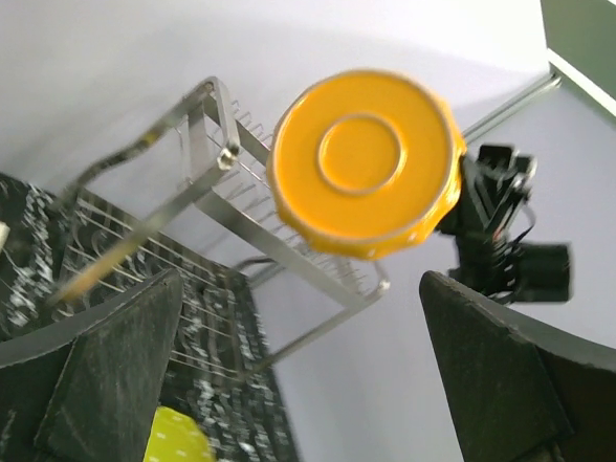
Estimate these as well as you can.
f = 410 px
- From the camera, how far is the spot at pixel (x=592, y=349)?
- 3.2 inches or so.
- Depth reading at the spot at pixel (x=82, y=207)?
- 31.1 inches or so.
- How far are the spot at pixel (x=514, y=423) and the spot at pixel (x=437, y=342) from each other?
- Somewhere around 2.1 inches.
- Camera distance of the spot at pixel (x=514, y=423)?
- 3.4 inches from the camera.
- Find the distance between the spot at pixel (x=130, y=9) and the spot at pixel (x=592, y=349).
- Around 25.8 inches, point to point.
- I'd like the distance from the camera to the spot at pixel (x=437, y=342).
- Around 5.5 inches.
- For this image, determine the depth of the spot at pixel (x=556, y=400).
- I'd say 2.9 inches.
